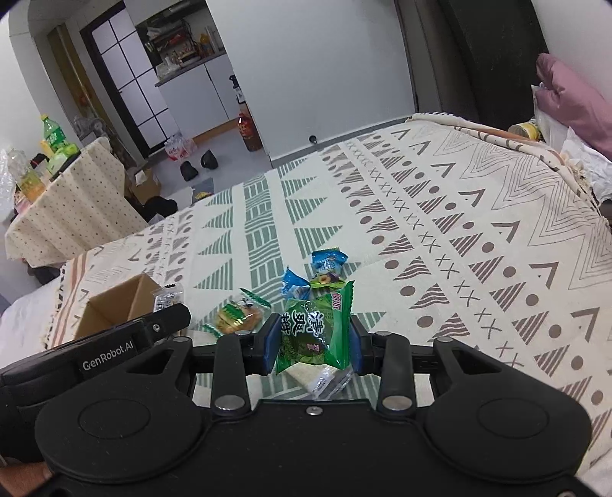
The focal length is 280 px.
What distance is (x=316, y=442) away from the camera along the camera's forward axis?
0.150ft

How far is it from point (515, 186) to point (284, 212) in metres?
0.393

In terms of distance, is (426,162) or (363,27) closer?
(426,162)

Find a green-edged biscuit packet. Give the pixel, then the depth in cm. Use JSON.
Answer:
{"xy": [239, 315], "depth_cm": 34.5}

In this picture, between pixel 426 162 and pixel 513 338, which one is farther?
pixel 426 162

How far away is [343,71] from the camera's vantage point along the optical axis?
1310mm

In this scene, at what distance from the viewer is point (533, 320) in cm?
22.9

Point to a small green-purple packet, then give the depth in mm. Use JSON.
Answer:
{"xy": [325, 281], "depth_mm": 350}

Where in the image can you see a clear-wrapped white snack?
(321, 377)

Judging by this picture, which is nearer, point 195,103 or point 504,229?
point 504,229

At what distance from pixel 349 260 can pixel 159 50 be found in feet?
10.474

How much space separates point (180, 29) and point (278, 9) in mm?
1889

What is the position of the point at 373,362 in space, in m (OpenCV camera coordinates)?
(0.020, 0.037, 0.089)

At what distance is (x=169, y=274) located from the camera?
48.4 cm

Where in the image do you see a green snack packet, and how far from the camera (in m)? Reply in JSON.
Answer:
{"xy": [316, 333], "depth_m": 0.128}

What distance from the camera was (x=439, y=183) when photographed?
1.383ft

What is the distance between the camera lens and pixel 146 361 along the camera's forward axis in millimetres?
72

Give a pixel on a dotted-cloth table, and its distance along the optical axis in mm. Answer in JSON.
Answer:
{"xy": [69, 214], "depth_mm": 677}

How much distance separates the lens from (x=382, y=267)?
35.6cm

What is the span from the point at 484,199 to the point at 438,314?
0.687 feet

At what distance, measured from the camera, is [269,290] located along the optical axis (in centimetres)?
38.8

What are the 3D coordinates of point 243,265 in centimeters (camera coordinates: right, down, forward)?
(-11.2, 2.2, 44.8)
